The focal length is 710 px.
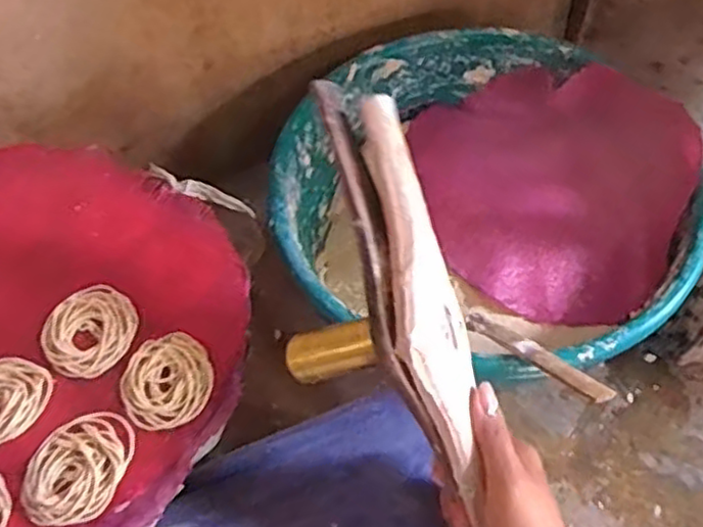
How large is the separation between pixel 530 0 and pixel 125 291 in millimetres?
710

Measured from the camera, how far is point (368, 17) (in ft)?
2.913

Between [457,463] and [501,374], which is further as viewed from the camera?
[501,374]

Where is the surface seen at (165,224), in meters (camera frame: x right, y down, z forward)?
(-0.151, -0.031, 0.590)

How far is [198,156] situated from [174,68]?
5.06 inches

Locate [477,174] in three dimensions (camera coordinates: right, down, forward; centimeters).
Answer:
(14.6, -10.2, 81.8)

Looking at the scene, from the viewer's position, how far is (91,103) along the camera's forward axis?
0.814 m

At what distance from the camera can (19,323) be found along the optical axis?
1.833 feet

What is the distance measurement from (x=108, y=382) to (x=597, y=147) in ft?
1.816

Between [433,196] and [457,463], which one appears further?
[433,196]

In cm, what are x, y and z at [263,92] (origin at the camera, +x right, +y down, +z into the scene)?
(-10.8, -21.1, 89.7)

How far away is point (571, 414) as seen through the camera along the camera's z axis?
76.5 centimetres

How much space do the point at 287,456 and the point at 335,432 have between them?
1.61 inches

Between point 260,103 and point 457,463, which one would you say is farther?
point 260,103

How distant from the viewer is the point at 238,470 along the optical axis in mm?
550

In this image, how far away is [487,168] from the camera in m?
0.819

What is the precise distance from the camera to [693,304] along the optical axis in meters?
0.734

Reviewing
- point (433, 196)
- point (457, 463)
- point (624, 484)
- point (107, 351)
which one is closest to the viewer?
point (457, 463)

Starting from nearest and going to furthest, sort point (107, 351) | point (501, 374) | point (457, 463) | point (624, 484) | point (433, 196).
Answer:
1. point (457, 463)
2. point (107, 351)
3. point (501, 374)
4. point (624, 484)
5. point (433, 196)

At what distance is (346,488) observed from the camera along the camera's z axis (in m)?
0.521

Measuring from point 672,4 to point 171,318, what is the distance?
100.3 cm

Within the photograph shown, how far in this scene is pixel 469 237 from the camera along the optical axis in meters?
0.775

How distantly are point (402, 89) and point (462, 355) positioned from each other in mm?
519
